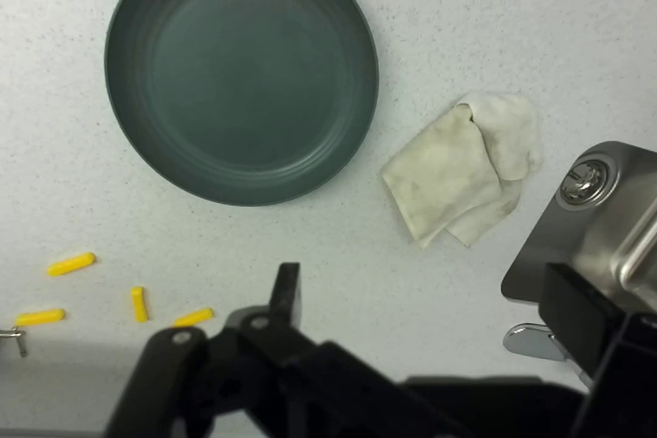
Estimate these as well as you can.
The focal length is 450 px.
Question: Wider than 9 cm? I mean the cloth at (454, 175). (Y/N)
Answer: Y

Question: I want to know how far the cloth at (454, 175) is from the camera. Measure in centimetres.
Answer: 50.0 cm

